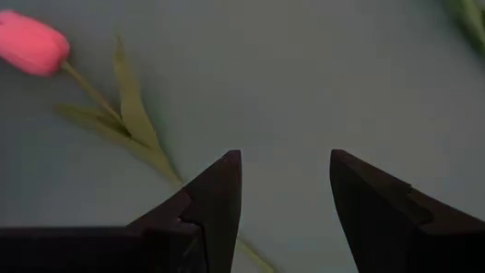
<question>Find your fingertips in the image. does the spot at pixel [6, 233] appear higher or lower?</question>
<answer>In the image, the spot at pixel [6, 233] appears lower than the fingertips.</answer>
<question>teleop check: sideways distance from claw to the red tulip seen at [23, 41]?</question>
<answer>My estimate is 15.5 cm left.</answer>
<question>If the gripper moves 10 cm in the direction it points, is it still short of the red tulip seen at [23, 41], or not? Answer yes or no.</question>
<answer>no</answer>
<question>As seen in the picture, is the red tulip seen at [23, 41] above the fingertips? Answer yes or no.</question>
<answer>Yes.</answer>
